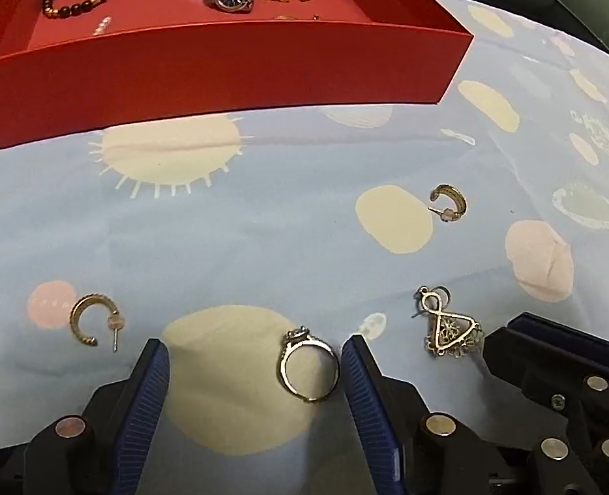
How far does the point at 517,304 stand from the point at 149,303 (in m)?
0.148

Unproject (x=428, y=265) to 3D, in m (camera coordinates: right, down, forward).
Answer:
(0.050, 0.007, 0.157)

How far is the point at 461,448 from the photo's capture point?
0.236 ft

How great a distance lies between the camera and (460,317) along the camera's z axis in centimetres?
14.7

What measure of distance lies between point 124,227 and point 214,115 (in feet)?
0.230

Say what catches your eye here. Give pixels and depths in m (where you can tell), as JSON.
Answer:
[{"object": "silver ring", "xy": [308, 365]}, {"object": "red tray", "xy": [216, 85], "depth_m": 0.163}, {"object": "triangular drop earring", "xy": [447, 328], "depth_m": 0.144}, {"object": "gold hoop earring", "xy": [92, 323]}]

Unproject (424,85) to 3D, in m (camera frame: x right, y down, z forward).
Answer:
(0.066, -0.086, 0.200)

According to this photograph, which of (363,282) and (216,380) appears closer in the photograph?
(216,380)

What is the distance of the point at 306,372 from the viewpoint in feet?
0.414

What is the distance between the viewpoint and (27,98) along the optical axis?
12.9 centimetres

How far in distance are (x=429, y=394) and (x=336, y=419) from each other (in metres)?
0.035

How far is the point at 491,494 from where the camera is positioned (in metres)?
0.067

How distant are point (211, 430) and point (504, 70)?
1.018 feet

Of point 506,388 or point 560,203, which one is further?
point 560,203

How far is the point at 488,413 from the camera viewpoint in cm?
13.0

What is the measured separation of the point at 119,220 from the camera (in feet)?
0.458

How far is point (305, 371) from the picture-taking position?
0.126m

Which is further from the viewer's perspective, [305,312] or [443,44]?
[443,44]
